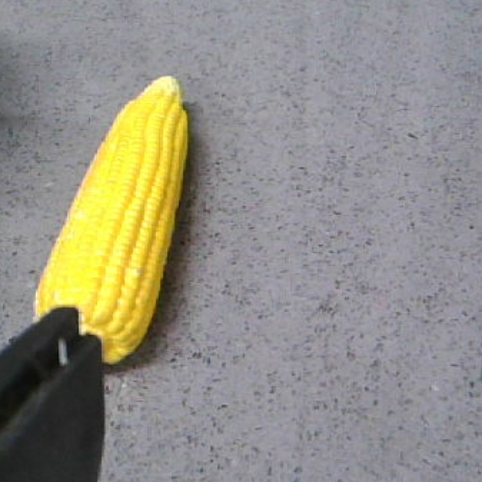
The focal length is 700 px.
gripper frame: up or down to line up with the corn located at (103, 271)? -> down
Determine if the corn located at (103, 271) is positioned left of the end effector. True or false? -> true
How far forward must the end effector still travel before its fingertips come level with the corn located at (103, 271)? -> 16.3 cm
